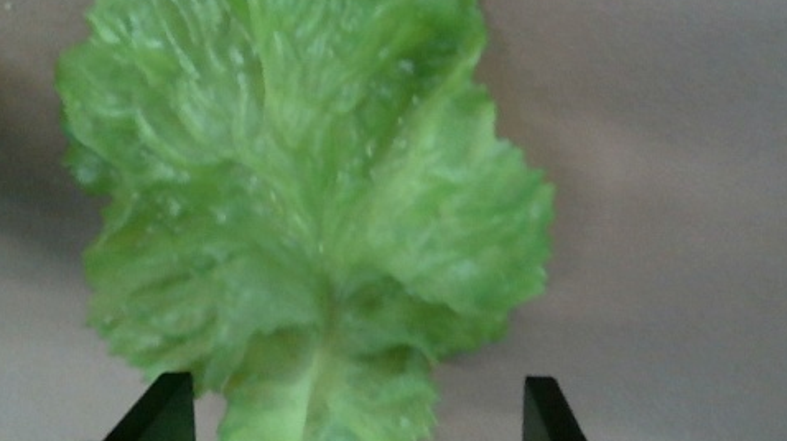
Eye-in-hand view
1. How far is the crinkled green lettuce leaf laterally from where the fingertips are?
0.7 cm to the left
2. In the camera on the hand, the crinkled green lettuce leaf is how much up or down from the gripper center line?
4.7 cm up
